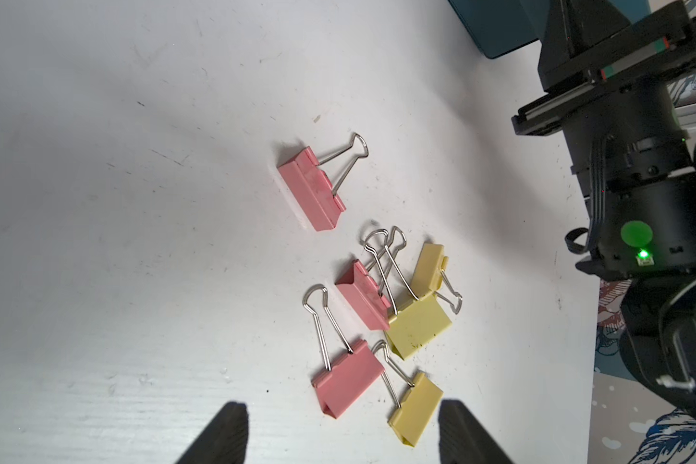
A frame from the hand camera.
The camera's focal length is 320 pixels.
Where is the pink clip seen at x=358, y=287 left-right relative to the gripper fingers, and how far?
Right 1.0 cm.
how much further does the gripper need to advance to be level with the pink clip seen at x=358, y=287
13.1 cm.
